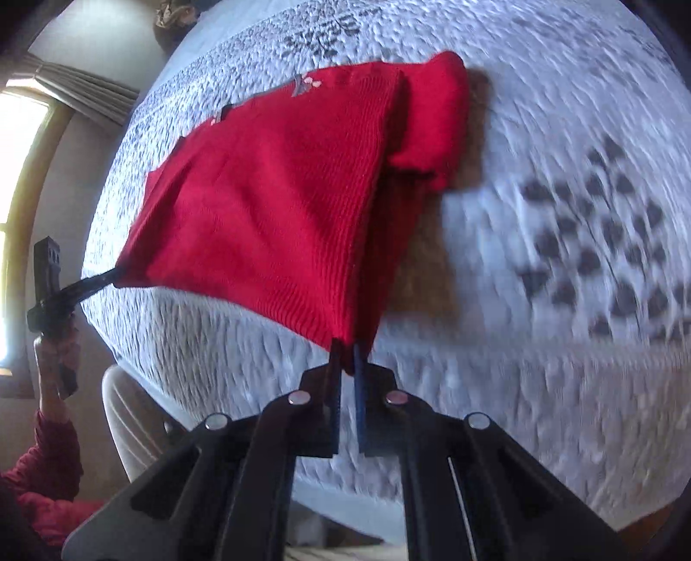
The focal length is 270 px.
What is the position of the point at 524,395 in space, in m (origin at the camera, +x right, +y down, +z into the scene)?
(0.118, 0.074, 0.136)

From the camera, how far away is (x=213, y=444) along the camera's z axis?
0.06m

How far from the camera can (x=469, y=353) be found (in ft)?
0.52

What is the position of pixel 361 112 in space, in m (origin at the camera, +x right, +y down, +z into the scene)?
(0.013, -0.144, 0.189)

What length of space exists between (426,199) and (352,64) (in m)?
0.20

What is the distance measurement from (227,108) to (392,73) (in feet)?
0.87

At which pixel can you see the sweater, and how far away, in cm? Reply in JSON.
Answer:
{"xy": [268, 207], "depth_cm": 20.9}

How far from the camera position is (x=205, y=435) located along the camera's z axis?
0.193 ft

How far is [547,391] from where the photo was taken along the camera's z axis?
12.8cm

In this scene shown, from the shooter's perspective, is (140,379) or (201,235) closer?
(201,235)

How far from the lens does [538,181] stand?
143 millimetres

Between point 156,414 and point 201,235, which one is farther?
point 156,414

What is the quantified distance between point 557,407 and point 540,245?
112 mm

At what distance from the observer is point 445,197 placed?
0.17 m

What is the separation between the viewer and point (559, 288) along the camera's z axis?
0.13 meters

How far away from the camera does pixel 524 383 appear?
137 millimetres

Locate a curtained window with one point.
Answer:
[26,173]

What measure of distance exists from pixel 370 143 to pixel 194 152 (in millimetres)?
273

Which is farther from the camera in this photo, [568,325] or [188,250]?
[188,250]
